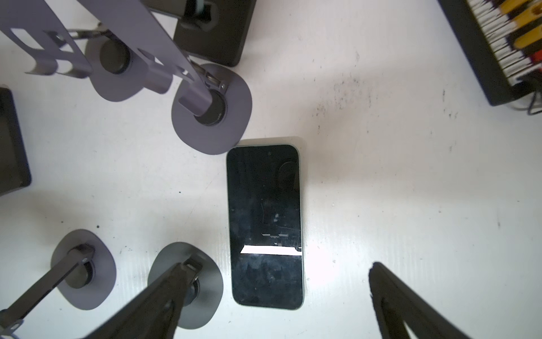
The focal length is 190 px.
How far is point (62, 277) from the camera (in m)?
0.195
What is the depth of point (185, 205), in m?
0.204
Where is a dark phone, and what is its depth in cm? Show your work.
Pixel: (265, 226)
Edges: (229, 229), (301, 226)
Size in the image = √((301 - 229)² + (229 - 226)²) = 72 px
True size ≈ 7.3 cm
Depth = focal length × true size / size in the image = 190 × 7.3 / 72 = 19.3 cm
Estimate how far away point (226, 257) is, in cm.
19.8
